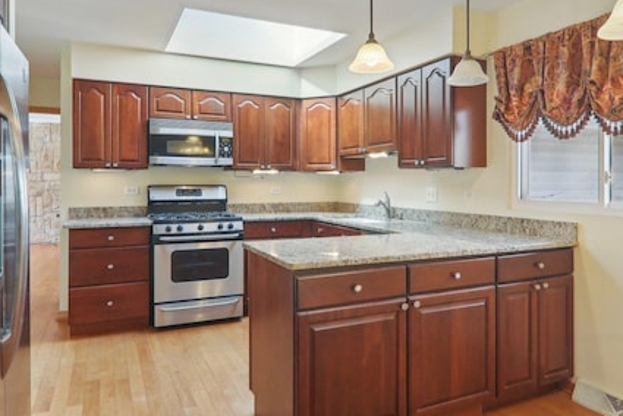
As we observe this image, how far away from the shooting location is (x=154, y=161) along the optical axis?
4.10m

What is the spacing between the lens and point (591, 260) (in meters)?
2.68

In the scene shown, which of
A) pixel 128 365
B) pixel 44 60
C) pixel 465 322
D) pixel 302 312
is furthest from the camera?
pixel 44 60

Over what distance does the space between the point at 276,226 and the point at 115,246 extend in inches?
56.4

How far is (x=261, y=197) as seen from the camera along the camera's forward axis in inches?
194

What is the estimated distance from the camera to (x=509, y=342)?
2526 mm

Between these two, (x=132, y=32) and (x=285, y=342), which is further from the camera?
(x=132, y=32)

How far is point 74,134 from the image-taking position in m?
3.91

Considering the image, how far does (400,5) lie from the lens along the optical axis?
302cm

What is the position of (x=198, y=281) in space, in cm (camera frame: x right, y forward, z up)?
(-98, 400, -64)

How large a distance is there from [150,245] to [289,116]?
190 cm

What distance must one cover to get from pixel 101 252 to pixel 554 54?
3.59m

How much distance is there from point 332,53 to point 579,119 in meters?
2.28

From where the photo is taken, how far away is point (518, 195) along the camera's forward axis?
3.05m

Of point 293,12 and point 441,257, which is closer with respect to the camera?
point 441,257

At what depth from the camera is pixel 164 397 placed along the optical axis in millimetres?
2698

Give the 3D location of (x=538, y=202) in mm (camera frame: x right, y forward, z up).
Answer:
(1465, 2954, 38)

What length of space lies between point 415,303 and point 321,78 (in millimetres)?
3072

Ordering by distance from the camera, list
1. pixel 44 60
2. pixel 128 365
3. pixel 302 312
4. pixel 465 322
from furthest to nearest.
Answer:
pixel 44 60
pixel 128 365
pixel 465 322
pixel 302 312

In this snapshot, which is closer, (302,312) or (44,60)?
(302,312)

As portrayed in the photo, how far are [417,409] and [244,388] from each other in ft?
3.54

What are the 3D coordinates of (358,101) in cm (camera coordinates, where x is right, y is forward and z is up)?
(44, 422, 100)

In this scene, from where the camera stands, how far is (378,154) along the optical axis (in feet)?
13.0
